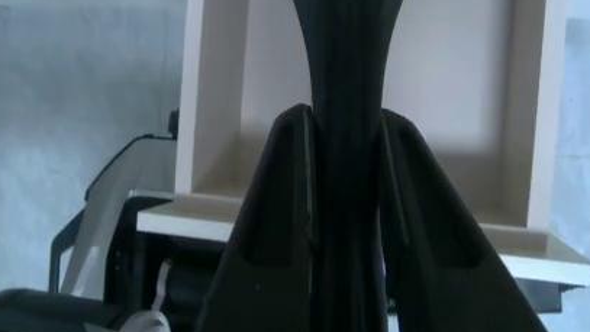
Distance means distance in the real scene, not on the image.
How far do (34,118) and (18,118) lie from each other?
4.4 centimetres

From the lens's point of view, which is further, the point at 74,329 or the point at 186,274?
the point at 186,274

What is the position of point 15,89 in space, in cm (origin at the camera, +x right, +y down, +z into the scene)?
(-66.0, -18.3, 112.2)

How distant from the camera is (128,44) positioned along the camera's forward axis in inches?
40.69

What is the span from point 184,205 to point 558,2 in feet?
1.33

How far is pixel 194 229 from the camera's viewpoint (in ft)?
1.49

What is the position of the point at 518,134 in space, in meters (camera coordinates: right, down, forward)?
(0.225, -0.032, 0.470)

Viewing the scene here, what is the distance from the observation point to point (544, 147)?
0.41 metres

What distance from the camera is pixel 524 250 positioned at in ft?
1.31

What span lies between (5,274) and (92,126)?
48.2cm

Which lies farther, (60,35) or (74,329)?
(60,35)

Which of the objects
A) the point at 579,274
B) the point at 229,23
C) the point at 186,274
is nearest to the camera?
the point at 579,274

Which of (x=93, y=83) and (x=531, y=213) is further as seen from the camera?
(x=93, y=83)

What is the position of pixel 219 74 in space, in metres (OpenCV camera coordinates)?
(-0.084, -0.103, 0.528)

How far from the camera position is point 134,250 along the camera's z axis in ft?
2.76

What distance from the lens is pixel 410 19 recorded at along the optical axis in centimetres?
55.8

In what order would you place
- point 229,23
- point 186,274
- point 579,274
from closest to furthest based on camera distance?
point 579,274 < point 229,23 < point 186,274

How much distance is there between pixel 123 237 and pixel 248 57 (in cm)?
41.7

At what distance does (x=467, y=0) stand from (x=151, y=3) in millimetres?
570

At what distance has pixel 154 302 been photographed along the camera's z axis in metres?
0.83

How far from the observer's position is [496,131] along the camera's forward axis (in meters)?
0.54

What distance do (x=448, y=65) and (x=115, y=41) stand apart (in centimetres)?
77.2

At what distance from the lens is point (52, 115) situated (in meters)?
1.11
